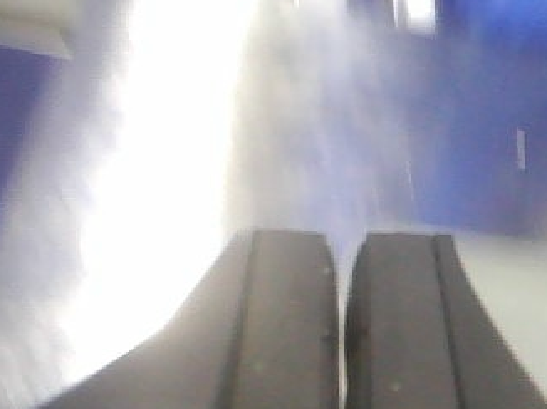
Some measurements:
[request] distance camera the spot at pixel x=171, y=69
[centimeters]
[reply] 44.5 centimeters
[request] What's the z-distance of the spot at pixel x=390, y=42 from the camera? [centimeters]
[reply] 50.9 centimeters
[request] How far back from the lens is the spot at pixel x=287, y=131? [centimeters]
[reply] 43.9 centimeters
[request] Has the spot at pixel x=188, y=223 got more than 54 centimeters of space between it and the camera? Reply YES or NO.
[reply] NO
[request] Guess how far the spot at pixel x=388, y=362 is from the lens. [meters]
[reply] 0.091 meters
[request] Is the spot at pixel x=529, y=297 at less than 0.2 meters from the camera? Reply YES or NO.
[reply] NO
